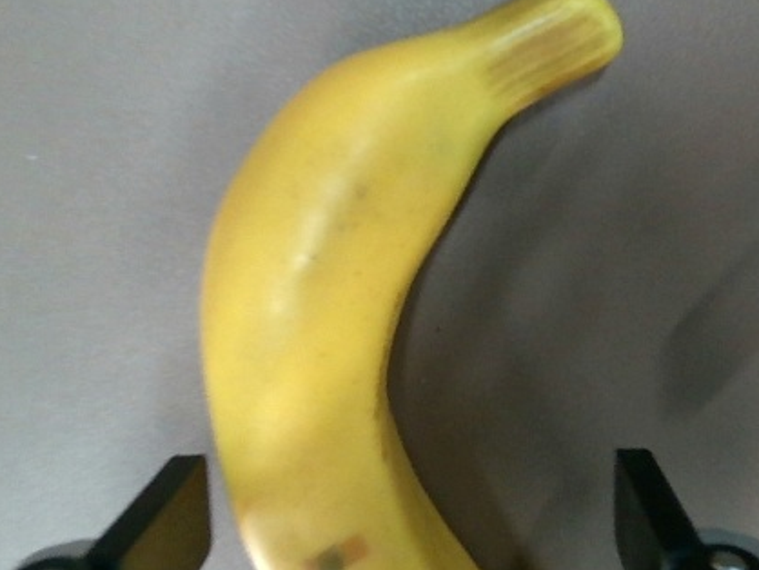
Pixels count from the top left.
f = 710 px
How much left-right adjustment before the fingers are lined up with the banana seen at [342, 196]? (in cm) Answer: 0.9 centimetres to the left
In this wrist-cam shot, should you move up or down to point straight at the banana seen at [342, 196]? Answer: up
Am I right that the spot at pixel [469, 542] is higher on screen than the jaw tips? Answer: no
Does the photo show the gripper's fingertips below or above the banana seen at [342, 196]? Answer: below
